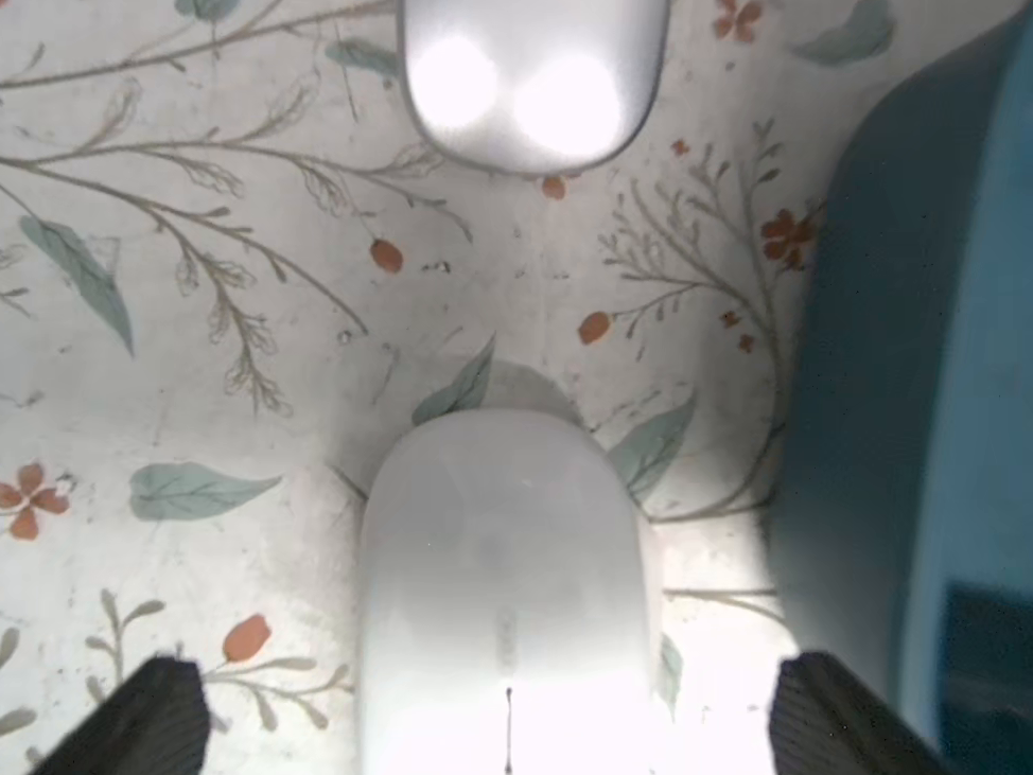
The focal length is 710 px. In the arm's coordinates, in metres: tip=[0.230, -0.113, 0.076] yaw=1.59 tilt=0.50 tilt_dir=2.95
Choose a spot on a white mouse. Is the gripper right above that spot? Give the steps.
White mouse: at (504, 545)
Spot straight below the gripper: (451, 573)
Gap right in the image ≈ 0.010 m
Gap up in the image ≈ 0.004 m
Image right, in the arm's axes = (cos(yaw), sin(yaw)) = (cos(1.59), sin(1.59)) = (-0.019, 1.000)
Image up, in the arm's axes = (-sin(yaw), cos(yaw)) = (-1.000, -0.019)
Move = gap right * image right + gap up * image up = 0.010 * (-0.019, 1.000) + 0.004 * (-1.000, -0.019) = (-0.004, 0.010) m
Target = tip + move = (0.230, -0.113) + (-0.004, 0.010) = (0.226, -0.103) m
Length of the move = sqrt((-0.004)^2 + 0.010^2) = 0.011 m
Lined up (within 0.02 m)? 0.011 < 0.02, so yes
